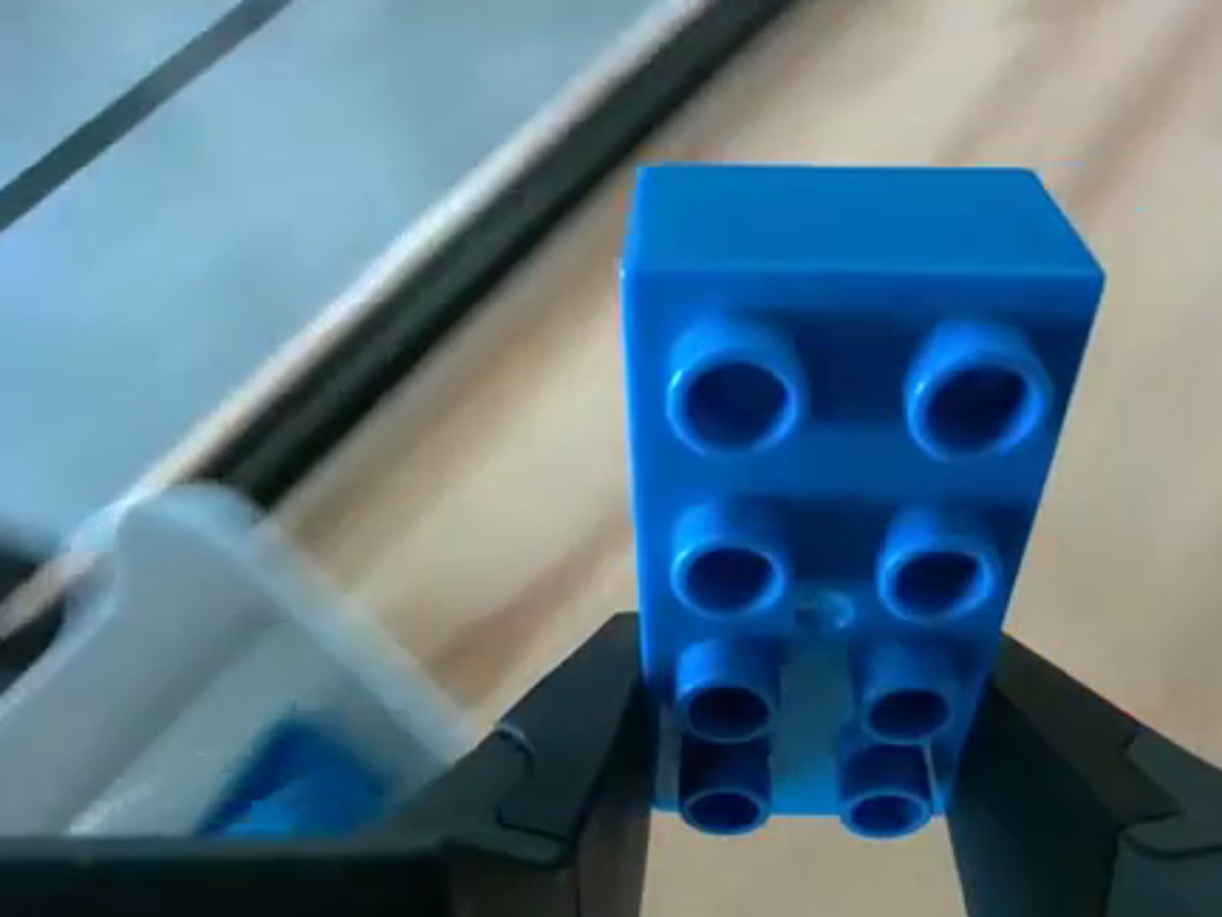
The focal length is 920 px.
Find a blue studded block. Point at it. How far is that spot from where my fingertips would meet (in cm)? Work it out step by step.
Where the fingertips would meet: pixel (795, 664), depth: about 11.0 cm
Blue studded block: pixel (852, 442), depth: about 7.0 cm
Forward = object depth - fingertip depth = 7.0 - 11.0 = -4.0 cm
Right of the fingertips: about 0.1 cm
Down from the fingertips: about -2.4 cm
Total distance = sqrt(forward^2 + right^2 + down^2) = sqrt((-4.0)^2 + 0.1^2 + (-2.4)^2) = 4.7 cm
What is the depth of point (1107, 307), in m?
0.308
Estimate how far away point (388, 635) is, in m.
0.282
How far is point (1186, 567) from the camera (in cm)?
27.5
